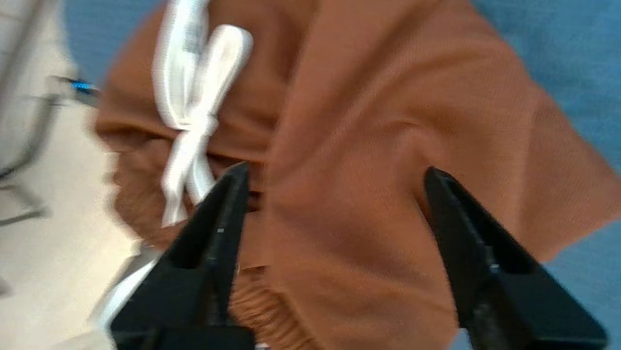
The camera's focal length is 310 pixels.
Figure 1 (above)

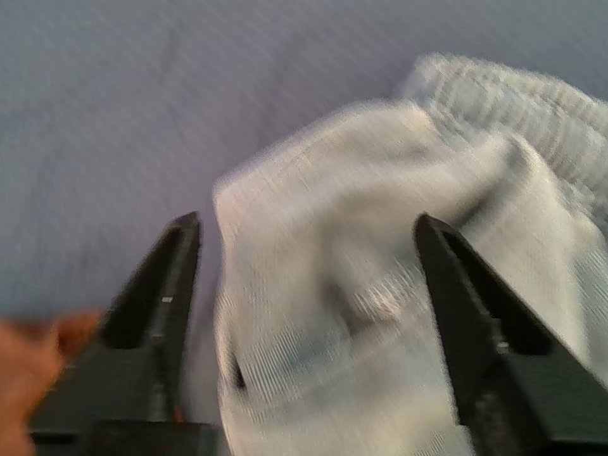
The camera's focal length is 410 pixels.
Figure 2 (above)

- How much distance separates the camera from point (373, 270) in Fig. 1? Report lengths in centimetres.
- 15.5 cm
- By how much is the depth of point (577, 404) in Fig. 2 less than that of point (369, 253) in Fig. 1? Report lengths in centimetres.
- 9.3 cm
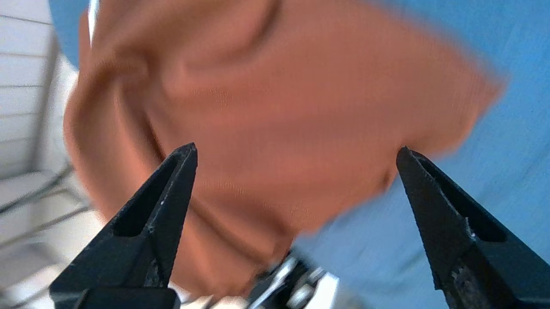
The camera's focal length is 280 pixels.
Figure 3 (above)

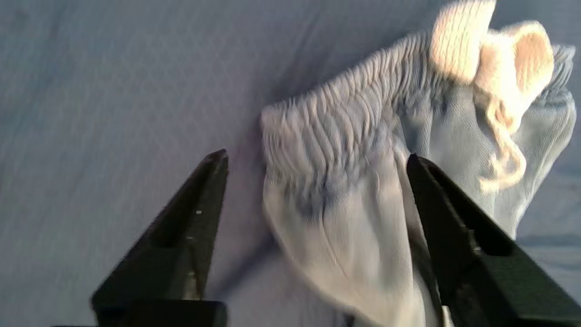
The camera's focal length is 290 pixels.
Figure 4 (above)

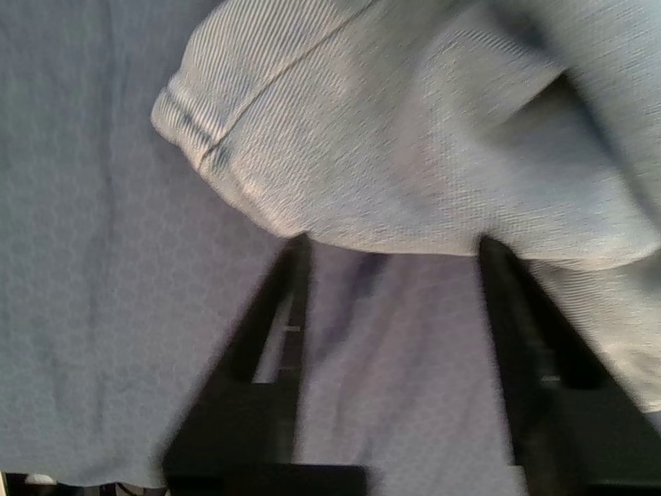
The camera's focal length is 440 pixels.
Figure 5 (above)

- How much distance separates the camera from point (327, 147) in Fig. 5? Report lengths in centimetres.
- 11.4 cm
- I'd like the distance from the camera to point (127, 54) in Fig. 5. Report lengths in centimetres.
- 14.3 cm
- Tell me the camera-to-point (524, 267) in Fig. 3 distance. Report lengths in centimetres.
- 6.1 cm
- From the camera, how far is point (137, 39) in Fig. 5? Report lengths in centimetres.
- 14.1 cm
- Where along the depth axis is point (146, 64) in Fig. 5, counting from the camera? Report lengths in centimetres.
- 14.4 cm
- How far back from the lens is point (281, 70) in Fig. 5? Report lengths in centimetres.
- 10.8 cm
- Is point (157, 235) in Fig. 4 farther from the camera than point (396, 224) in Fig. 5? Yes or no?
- no
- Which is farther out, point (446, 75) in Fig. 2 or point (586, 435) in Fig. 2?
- point (446, 75) in Fig. 2
